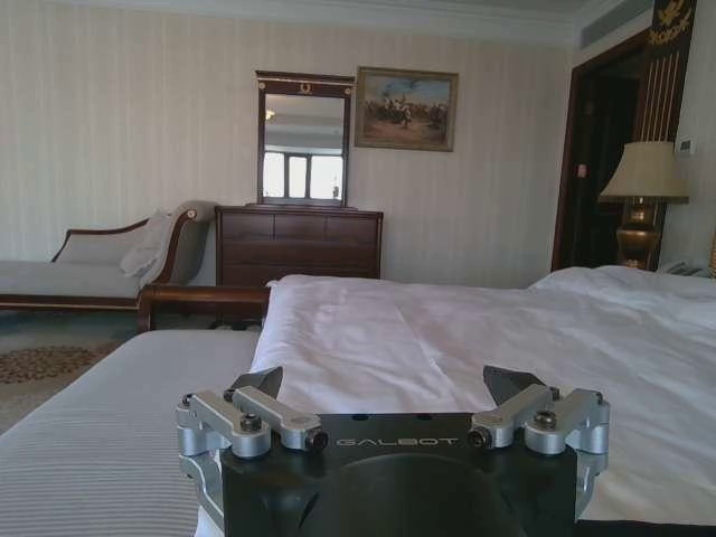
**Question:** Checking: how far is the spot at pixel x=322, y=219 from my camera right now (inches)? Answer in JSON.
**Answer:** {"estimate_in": 120.3}

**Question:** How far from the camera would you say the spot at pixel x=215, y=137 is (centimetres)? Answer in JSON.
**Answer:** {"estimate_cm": 335.0}

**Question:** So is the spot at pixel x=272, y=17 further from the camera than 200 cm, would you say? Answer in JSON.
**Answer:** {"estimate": true}

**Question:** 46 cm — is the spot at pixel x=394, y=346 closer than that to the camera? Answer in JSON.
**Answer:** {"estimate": false}

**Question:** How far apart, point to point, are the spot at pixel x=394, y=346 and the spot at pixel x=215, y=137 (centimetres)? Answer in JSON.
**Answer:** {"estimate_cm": 299.2}

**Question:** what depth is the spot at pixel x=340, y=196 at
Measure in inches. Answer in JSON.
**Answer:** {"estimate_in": 136.6}

